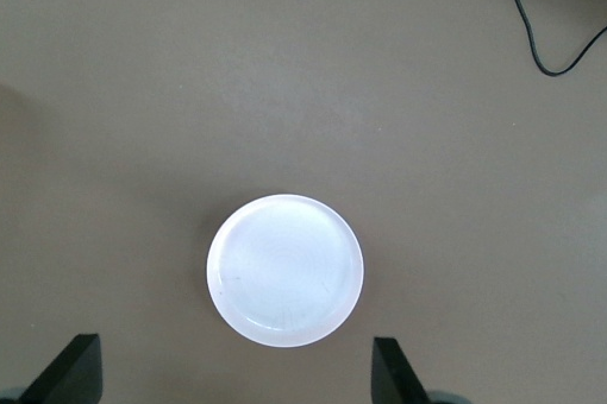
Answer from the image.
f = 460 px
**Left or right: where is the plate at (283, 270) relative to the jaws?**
right

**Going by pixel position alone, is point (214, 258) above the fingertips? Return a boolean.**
true

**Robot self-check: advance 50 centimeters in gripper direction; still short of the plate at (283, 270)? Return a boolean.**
false

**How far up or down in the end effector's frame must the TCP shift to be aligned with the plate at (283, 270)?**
down 9.2 centimeters

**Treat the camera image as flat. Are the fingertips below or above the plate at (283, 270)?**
below

